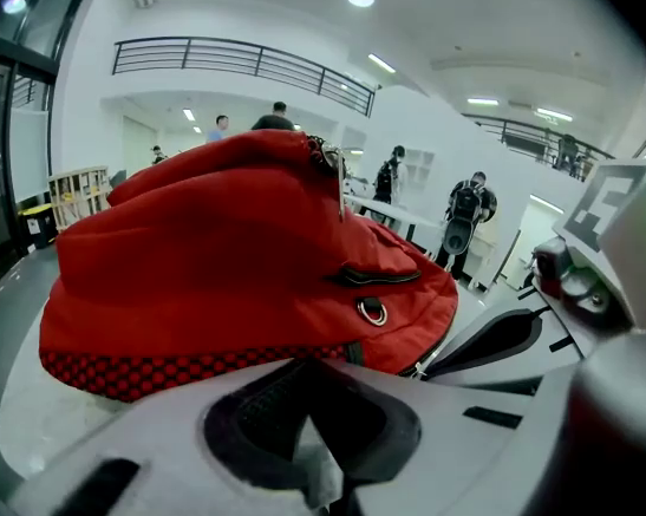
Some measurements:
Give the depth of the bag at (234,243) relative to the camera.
The estimated depth of the bag at (234,243) from the camera is 6.6 centimeters.
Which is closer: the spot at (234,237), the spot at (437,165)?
Of the spot at (437,165) and the spot at (234,237), the one nearer the lens is the spot at (234,237).
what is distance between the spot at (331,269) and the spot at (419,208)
The distance of the spot at (331,269) from the spot at (419,208) is about 362.8 centimeters.
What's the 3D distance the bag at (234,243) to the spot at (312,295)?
The real-world distance between the bag at (234,243) and the spot at (312,295) is approximately 5.7 centimeters.
